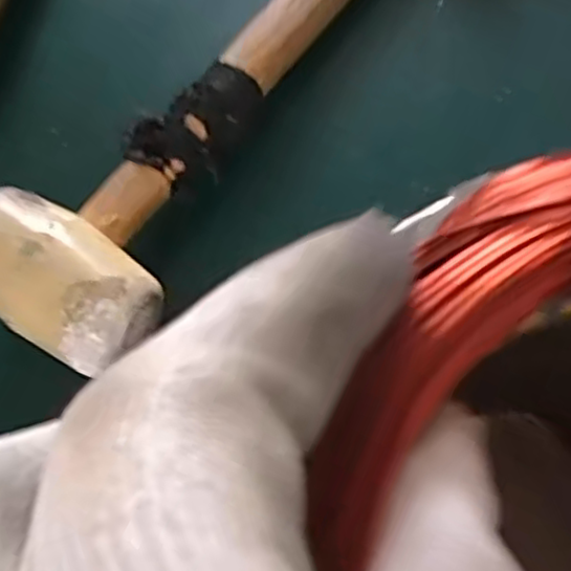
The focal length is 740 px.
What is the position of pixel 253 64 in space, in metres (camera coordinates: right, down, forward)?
(-0.012, -0.087, 0.299)

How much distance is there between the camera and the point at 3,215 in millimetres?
266

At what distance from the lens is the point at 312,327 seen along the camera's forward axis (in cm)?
7.4

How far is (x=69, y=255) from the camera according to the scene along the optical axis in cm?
25.5

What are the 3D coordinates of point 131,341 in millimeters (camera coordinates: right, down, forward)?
(-52, 20, 257)

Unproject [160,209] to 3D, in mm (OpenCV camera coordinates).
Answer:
(-46, -28, 284)

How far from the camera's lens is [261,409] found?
64 mm

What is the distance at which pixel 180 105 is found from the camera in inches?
11.44

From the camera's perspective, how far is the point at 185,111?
29.0 cm

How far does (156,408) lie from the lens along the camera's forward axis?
0.193 feet

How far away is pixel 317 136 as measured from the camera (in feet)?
1.05

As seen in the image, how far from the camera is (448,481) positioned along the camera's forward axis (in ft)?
0.29
